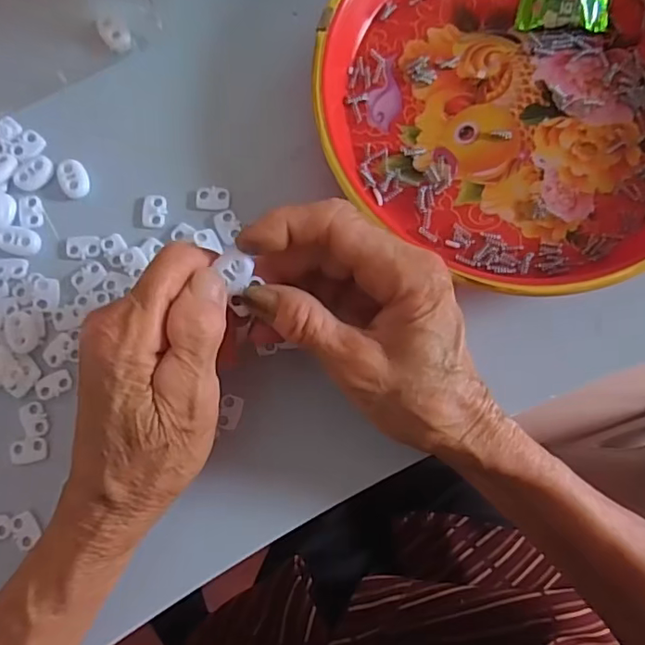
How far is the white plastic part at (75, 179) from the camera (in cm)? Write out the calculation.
Edges: (72, 159), (72, 200)
Real span ≈ 2.2 cm
Span in pixels = 200 - 159 = 41 px
Focal length ≈ 550 px
Distance from the camera = focal length · real span / span in pixels = 550 · 2.2 / 41 = 29.5 cm
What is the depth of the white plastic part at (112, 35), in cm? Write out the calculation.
Edges: (102, 18), (127, 52)
Real span ≈ 2.4 cm
Span in pixels = √((127 - 102)² + (52 - 18)²) = 42 px
Distance from the camera = focal length · real span / span in pixels = 550 · 2.4 / 42 = 31.4 cm
